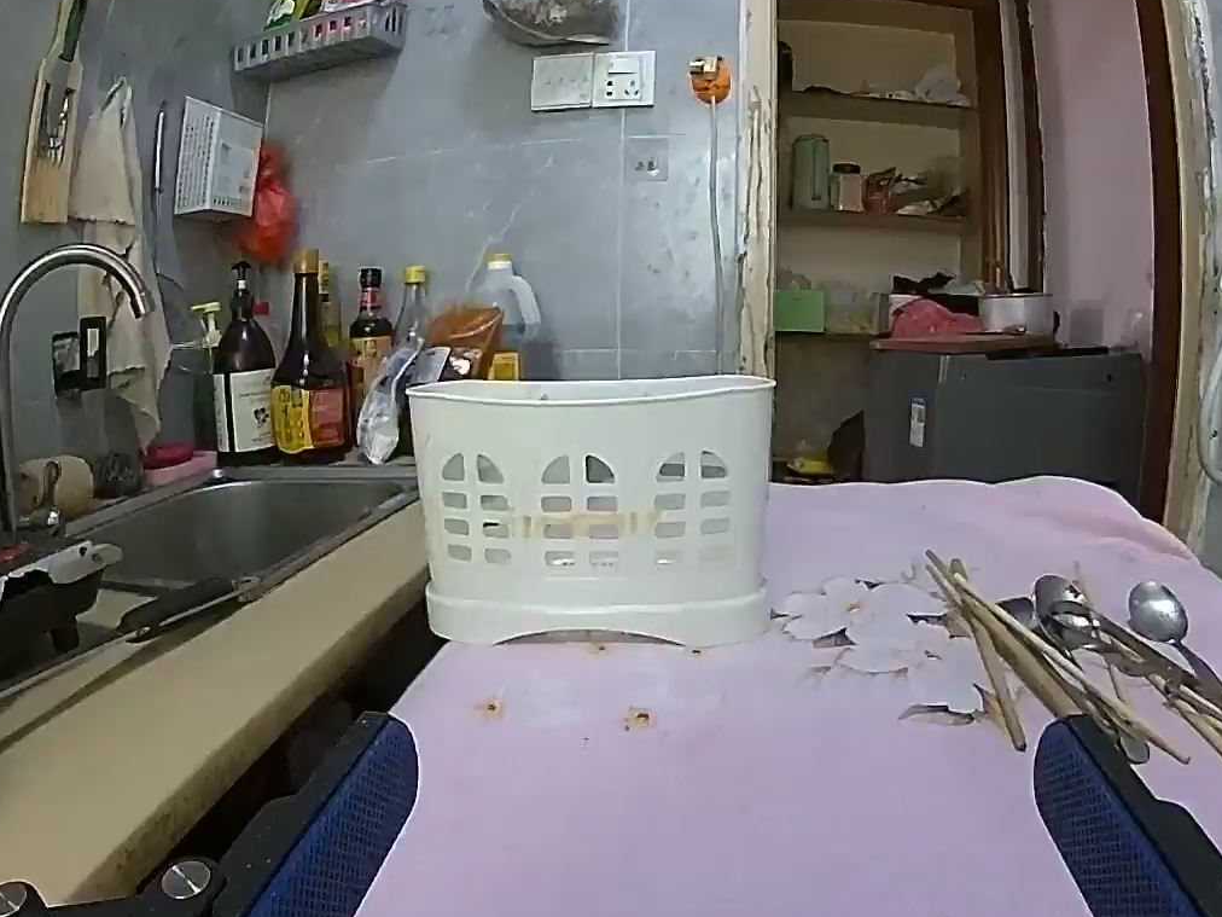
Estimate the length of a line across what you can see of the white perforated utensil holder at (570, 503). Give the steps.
True size ≈ 17.1 cm
Edges: (424, 516), (763, 510)
Size in the image = √((763 - 424)² + (516 - 510)²) = 339 px
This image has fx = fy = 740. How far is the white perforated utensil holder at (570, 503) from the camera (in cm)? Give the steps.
Distance from the camera = focal length × true size / size in the image = 740 × 17.1 / 339 = 37.3 cm
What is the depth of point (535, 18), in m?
0.780
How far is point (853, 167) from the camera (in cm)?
211.1
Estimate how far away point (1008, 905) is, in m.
0.175
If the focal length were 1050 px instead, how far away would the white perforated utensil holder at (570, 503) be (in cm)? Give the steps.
Distance from the camera = focal length × true size / size in the image = 1050 × 17.1 / 339 = 53.0 cm
